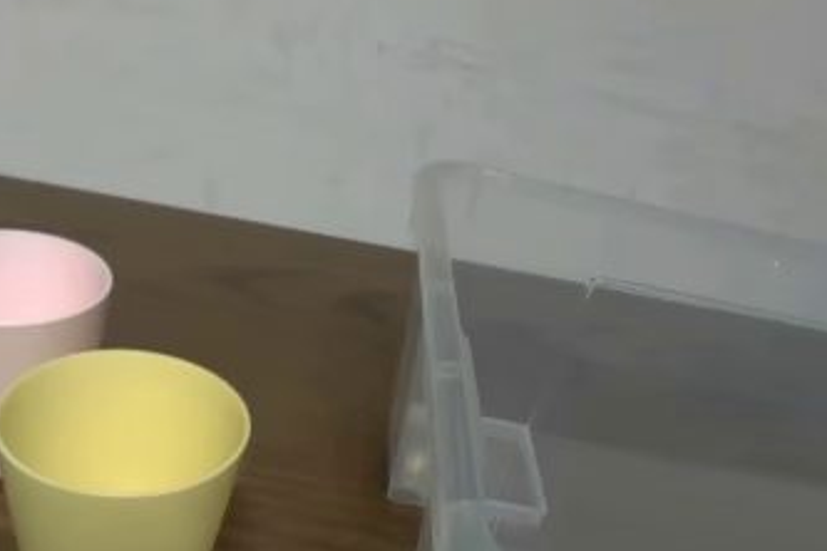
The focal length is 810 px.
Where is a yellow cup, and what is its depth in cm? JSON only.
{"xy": [122, 428], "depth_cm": 29.3}
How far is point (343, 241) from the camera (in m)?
0.613
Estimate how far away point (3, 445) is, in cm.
22.9
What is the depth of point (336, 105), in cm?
56.3
